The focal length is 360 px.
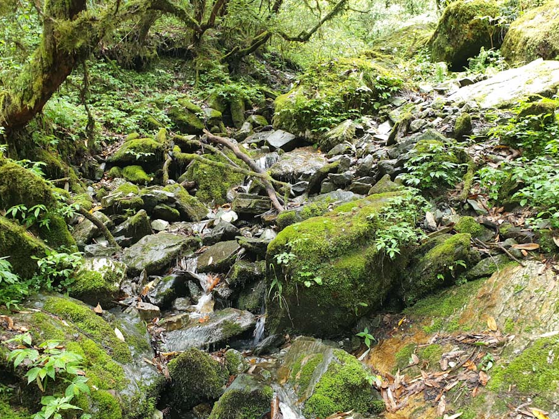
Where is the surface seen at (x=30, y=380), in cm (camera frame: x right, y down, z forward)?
(-172, 118, 244)

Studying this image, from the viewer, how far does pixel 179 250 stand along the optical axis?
647cm

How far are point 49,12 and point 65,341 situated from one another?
19.7 feet

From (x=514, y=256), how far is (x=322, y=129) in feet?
21.5

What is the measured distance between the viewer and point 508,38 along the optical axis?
407 inches

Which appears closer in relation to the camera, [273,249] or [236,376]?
[236,376]

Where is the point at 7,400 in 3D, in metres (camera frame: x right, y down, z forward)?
(-1.95, 1.37, 2.53)

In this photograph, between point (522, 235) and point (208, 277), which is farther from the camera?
point (208, 277)

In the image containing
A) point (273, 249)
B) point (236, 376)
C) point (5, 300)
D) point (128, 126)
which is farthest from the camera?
point (128, 126)

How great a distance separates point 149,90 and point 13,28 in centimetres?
494

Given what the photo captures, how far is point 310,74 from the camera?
1253 cm

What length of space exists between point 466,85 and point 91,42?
909cm

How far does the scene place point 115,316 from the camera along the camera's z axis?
178 inches

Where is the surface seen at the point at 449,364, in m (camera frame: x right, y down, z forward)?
(1.72, 1.57, 3.74)

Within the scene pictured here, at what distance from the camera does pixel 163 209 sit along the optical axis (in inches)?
300

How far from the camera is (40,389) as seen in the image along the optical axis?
8.56 feet

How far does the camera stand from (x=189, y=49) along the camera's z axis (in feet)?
49.2

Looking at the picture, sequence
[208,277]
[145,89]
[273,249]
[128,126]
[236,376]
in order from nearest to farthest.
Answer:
[236,376], [273,249], [208,277], [128,126], [145,89]

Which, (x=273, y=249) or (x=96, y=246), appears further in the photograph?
(x=96, y=246)

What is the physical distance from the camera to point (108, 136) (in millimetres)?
10369

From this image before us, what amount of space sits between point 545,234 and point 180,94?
12.8m

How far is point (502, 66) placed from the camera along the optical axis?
32.6ft

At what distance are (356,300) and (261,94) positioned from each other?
11.9 m
